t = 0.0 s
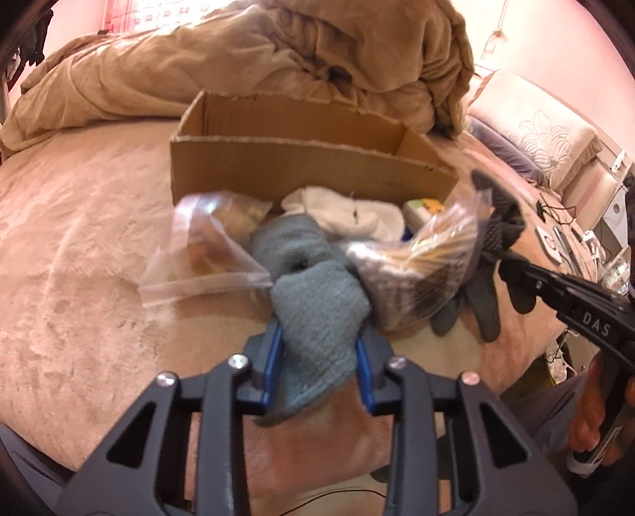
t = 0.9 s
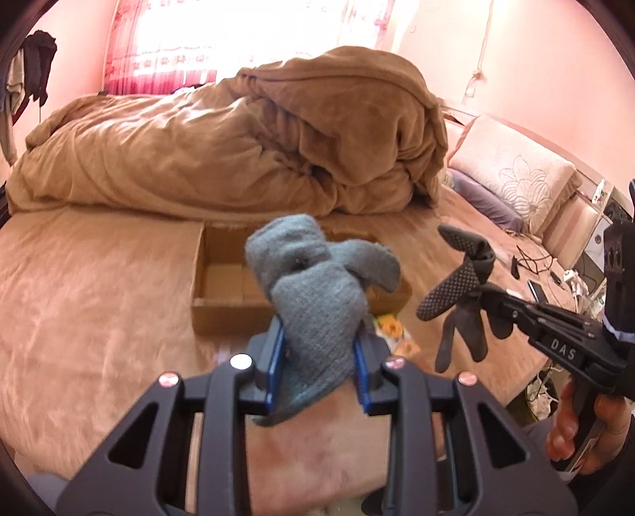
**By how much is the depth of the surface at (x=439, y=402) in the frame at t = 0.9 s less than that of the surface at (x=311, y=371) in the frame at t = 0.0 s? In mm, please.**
32

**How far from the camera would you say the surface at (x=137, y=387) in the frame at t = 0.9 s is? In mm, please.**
168

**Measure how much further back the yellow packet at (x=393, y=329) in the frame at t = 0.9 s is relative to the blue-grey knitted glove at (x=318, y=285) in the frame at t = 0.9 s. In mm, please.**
157

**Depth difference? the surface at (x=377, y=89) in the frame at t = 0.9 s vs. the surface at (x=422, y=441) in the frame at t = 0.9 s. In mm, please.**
263

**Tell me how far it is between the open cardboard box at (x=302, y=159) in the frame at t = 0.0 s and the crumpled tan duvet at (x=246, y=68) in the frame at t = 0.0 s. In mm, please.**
272

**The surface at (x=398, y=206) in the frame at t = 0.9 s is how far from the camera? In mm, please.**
631

